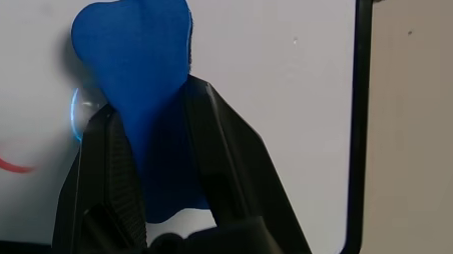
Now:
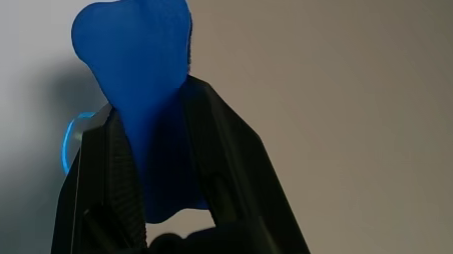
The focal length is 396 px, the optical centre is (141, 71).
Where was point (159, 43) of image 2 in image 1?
moved
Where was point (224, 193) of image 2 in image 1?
on the gripper
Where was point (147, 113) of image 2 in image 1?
moved
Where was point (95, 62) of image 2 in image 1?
moved
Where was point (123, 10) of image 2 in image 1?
moved
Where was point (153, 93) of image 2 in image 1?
moved
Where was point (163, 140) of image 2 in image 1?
moved
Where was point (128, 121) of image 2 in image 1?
moved
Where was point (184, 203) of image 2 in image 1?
on the gripper
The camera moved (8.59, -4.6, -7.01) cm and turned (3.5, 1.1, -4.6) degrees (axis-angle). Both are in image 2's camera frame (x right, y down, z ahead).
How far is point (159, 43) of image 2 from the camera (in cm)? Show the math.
Match in image 1: it moved, so can't triangulate
Depth: about 13.5 cm
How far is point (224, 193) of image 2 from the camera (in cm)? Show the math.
Match in image 1: it moves with the camera, so can't triangulate
Depth: about 8.6 cm
